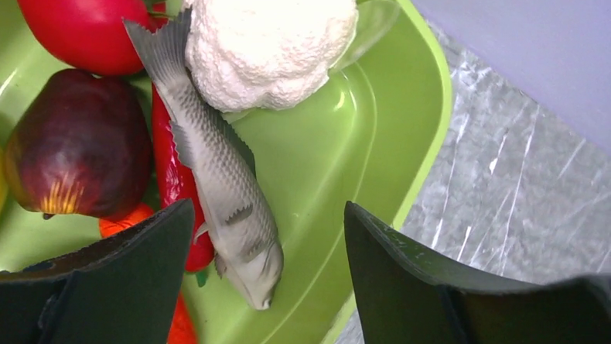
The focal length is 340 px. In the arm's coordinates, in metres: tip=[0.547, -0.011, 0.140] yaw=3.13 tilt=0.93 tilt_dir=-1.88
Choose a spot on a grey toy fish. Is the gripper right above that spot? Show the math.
Grey toy fish: pixel (226, 190)
Spot straight below the gripper: (239, 196)
Gap right in the picture ≈ -0.008 m
Gap up in the picture ≈ 0.004 m
Picture right, in the arm's axes = (cos(yaw), sin(yaw)) = (cos(3.13), sin(3.13)) = (-1.000, 0.012)
Picture up, in the arm's axes = (-sin(yaw), cos(yaw)) = (-0.012, -1.000)
Move = gap right · picture right + gap up · picture up = -0.008 · (-1.000, 0.012) + 0.004 · (-0.012, -1.000) = (0.008, -0.004) m
Goal = tip + move = (0.547, -0.011) + (0.008, -0.004) = (0.555, -0.015) m
Length of the move = √(0.008² + (-0.004)²) = 0.009 m
Lined up (within 0.02 m)? 0.009 < 0.02, so yes
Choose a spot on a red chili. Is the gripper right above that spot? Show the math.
Red chili: pixel (171, 181)
Spot straight below the gripper: (239, 196)
Gap right in the picture ≈ -0.038 m
Gap up in the picture ≈ 0.009 m
Picture right, in the arm's axes = (cos(yaw), sin(yaw)) = (cos(3.13), sin(3.13)) = (-1.000, 0.012)
Picture up, in the arm's axes = (-sin(yaw), cos(yaw)) = (-0.012, -1.000)
Move = gap right · picture right + gap up · picture up = -0.038 · (-1.000, 0.012) + 0.009 · (-0.012, -1.000) = (0.038, -0.009) m
Goal = tip + move = (0.547, -0.011) + (0.038, -0.009) = (0.585, -0.020) m
Length of the move = √(0.038² + (-0.009)²) = 0.039 m
Lined up (within 0.02 m)? 0.039 ≥ 0.02, so no
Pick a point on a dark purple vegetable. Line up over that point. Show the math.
Dark purple vegetable: pixel (79, 156)
Spot straight below the gripper: (239, 196)
Gap right in the picture ≈ -0.083 m
Gap up in the picture ≈ 0.023 m
Picture right, in the arm's axes = (cos(yaw), sin(yaw)) = (cos(3.13), sin(3.13)) = (-1.000, 0.012)
Picture up, in the arm's axes = (-sin(yaw), cos(yaw)) = (-0.012, -1.000)
Move = gap right · picture right + gap up · picture up = -0.083 · (-1.000, 0.012) + 0.023 · (-0.012, -1.000) = (0.083, -0.024) m
Goal = tip + move = (0.547, -0.011) + (0.083, -0.024) = (0.630, -0.035) m
Length of the move = √(0.083² + (-0.024)²) = 0.086 m
Already lined up (within 0.02 m)? 0.086 ≥ 0.02, so no
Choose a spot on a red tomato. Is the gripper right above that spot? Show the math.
Red tomato: pixel (79, 18)
Spot straight below the gripper: (239, 196)
Gap right in the picture ≈ -0.083 m
Gap up in the picture ≈ 0.089 m
Picture right, in the arm's axes = (cos(yaw), sin(yaw)) = (cos(3.13), sin(3.13)) = (-1.000, 0.012)
Picture up, in the arm's axes = (-sin(yaw), cos(yaw)) = (-0.012, -1.000)
Move = gap right · picture right + gap up · picture up = -0.083 · (-1.000, 0.012) + 0.089 · (-0.012, -1.000) = (0.082, -0.090) m
Goal = tip + move = (0.547, -0.011) + (0.082, -0.090) = (0.629, -0.101) m
Length of the move = √(0.082² + (-0.090)²) = 0.122 m
Lined up (within 0.02 m)? 0.122 ≥ 0.02, so no
